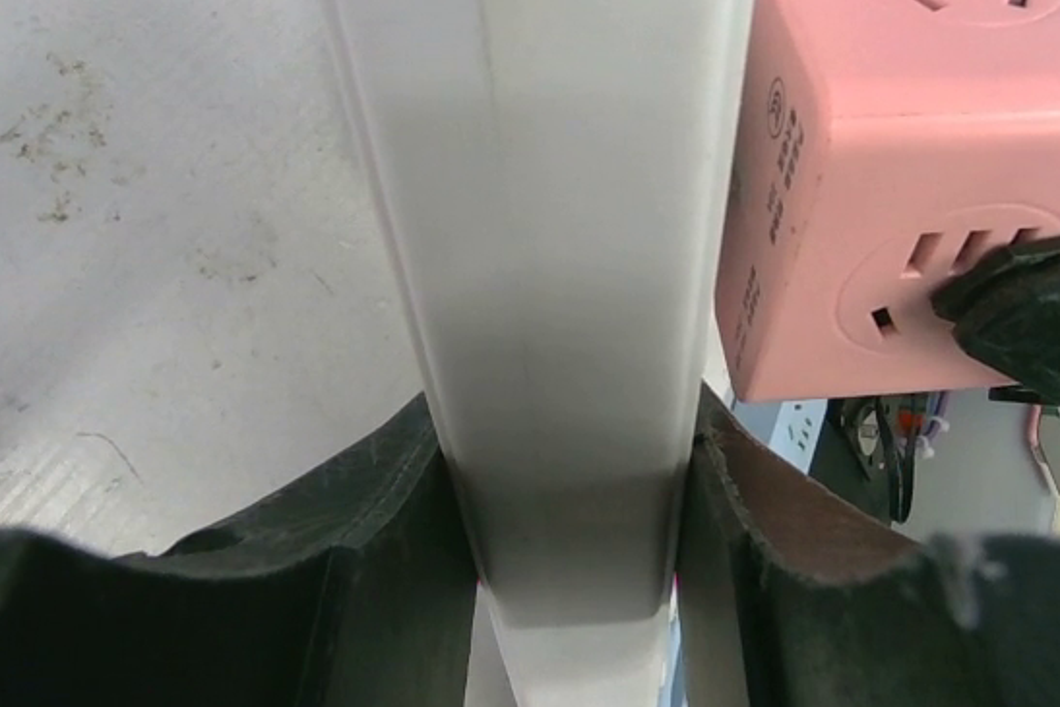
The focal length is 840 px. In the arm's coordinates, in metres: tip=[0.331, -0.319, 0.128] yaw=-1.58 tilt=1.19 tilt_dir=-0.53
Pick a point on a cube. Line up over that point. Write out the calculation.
Cube: pixel (971, 99)
Going straight down, the gripper lands at: (251, 359)
Gap right in the picture ~ -0.018 m, after correcting for the viewing angle (in raw pixels, the point is right of the landing spot)
Gap up in the picture ~ 0.035 m
Picture right, in the arm's axes = (cos(yaw), sin(yaw)) = (cos(-1.58), sin(-1.58)) = (-0.009, -1.000)
Picture up, in the arm's axes = (-sin(yaw), cos(yaw)) = (1.000, -0.009)
Move = gap right * picture right + gap up * picture up = -0.018 * (-0.009, -1.000) + 0.035 * (1.000, -0.009) = (0.035, 0.018) m
New position = tip + move = (0.331, -0.319) + (0.035, 0.018) = (0.366, -0.301) m
Distance to move = sqrt(0.035**2 + 0.018**2) = 0.039 m
Already lined up (within 0.02 m)? 0.039 >= 0.02, so no
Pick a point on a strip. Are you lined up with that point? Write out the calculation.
Strip: pixel (537, 196)
Going straight down, the gripper lands at: (251, 359)
Gap right in the picture ~ -0.065 m, after correcting for the viewing angle (in raw pixels, the point is right of the landing spot)
Gap up in the picture ~ 0.019 m
Picture right, in the arm's axes = (cos(yaw), sin(yaw)) = (cos(-1.58), sin(-1.58)) = (-0.009, -1.000)
Picture up, in the arm's axes = (-sin(yaw), cos(yaw)) = (1.000, -0.009)
Move = gap right * picture right + gap up * picture up = -0.065 * (-0.009, -1.000) + 0.019 * (1.000, -0.009) = (0.020, 0.065) m
New position = tip + move = (0.331, -0.319) + (0.020, 0.065) = (0.351, -0.254) m
Distance to move = sqrt(0.020**2 + 0.065**2) = 0.068 m
Lined up (within 0.02 m)? 0.068 >= 0.02, so no
